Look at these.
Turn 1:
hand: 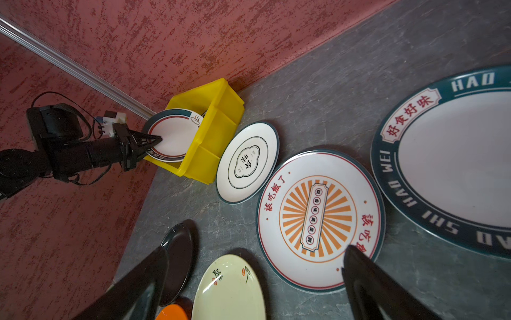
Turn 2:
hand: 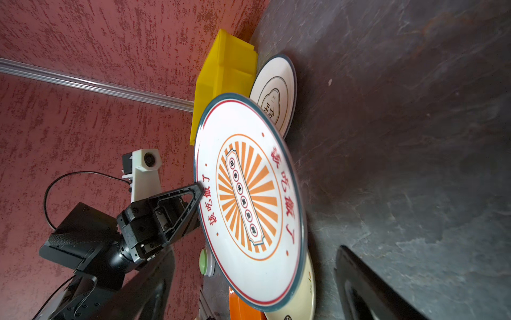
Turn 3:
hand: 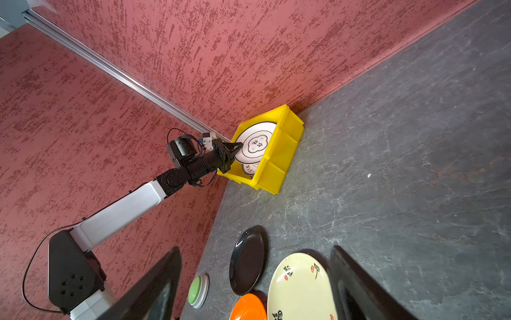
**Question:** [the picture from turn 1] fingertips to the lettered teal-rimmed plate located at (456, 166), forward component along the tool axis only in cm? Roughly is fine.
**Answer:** 10 cm

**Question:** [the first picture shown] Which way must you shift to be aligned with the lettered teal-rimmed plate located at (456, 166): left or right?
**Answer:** right

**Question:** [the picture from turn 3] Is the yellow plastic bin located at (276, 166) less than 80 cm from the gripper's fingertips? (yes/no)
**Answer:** yes

